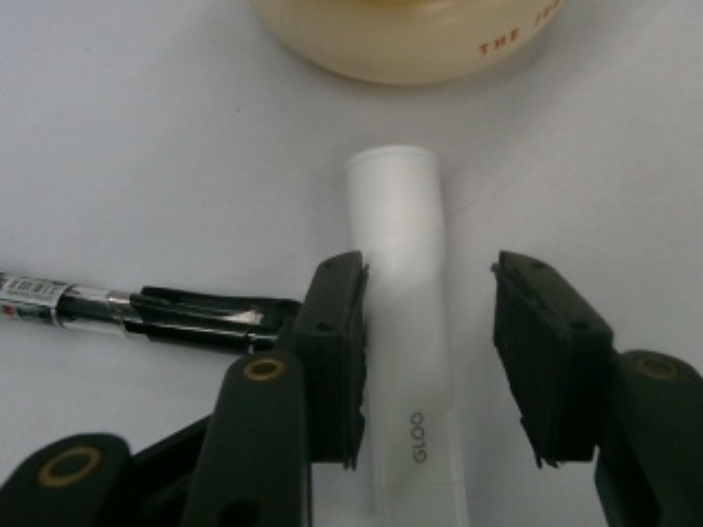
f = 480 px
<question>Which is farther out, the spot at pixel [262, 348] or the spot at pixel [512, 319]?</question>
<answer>The spot at pixel [262, 348]</answer>
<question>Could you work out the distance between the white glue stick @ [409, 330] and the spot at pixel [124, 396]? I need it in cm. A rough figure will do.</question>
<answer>Around 8 centimeters</answer>
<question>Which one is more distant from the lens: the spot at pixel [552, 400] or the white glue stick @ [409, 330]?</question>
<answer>The white glue stick @ [409, 330]</answer>
